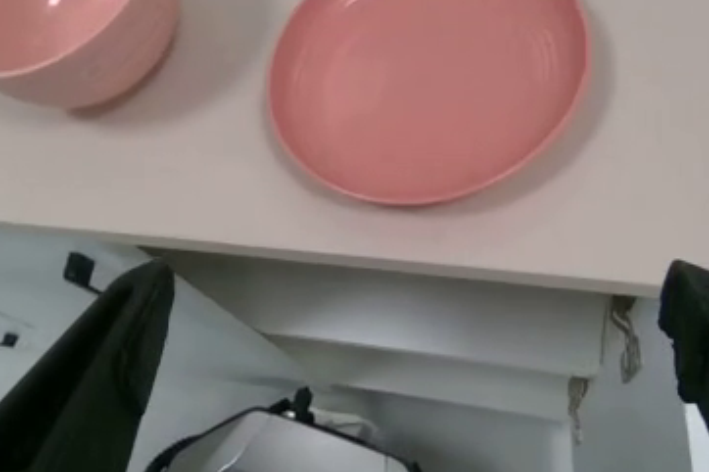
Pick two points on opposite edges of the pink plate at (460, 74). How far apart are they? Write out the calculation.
Actual span: about 17.0 cm
Edge pixels: (271, 74), (588, 74)
Span in the image = 588 - 271 = 317 px
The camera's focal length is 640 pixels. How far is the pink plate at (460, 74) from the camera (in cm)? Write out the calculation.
Distance = focal length * actual span / span in the image = 640 * 17.0 / 317 = 34.3 cm
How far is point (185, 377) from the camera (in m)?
1.191
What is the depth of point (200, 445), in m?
0.925
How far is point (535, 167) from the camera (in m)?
0.325
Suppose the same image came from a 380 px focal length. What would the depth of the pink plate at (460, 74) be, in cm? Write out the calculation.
Distance = focal length * actual span / span in the image = 380 * 17.0 / 317 = 20.4 cm
